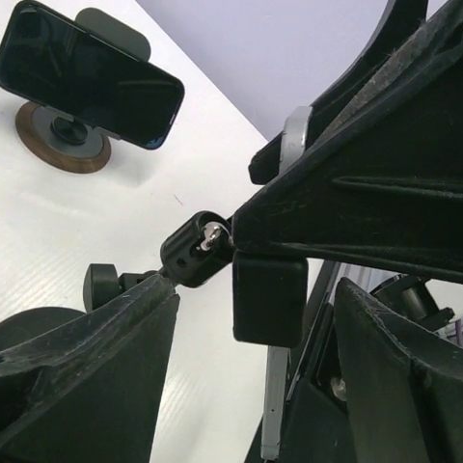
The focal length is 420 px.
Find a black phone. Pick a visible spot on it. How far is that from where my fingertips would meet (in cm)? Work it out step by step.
Where the fingertips would meet: at (252, 282), depth ≈ 14.9 cm
Black phone: at (60, 68), depth ≈ 34.8 cm
Ahead = object depth - fingertip depth = 34.8 - 14.9 = 19.9 cm
Right of the fingertips ≈ -16.8 cm
Down from the fingertips ≈ -15.8 cm
Total distance = √(ahead² + right² + down²) = √(19.9² + (-16.8)² + (-15.8)²) = 30.5 cm
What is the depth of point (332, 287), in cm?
59.6
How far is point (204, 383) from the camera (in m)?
0.383
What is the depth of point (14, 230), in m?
0.339
